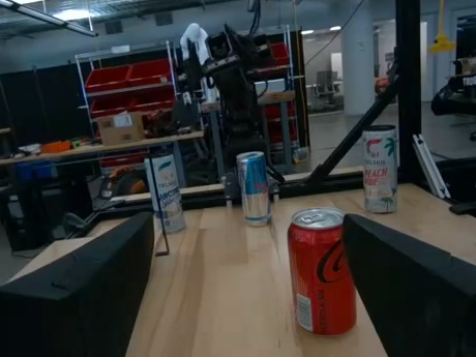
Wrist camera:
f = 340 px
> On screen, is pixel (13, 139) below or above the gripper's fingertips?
above
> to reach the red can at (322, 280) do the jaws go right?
yep
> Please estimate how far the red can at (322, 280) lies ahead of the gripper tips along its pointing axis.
roughly 17 cm
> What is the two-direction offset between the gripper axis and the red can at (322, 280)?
8 cm right and 15 cm down
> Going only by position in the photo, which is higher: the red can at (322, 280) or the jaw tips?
the jaw tips
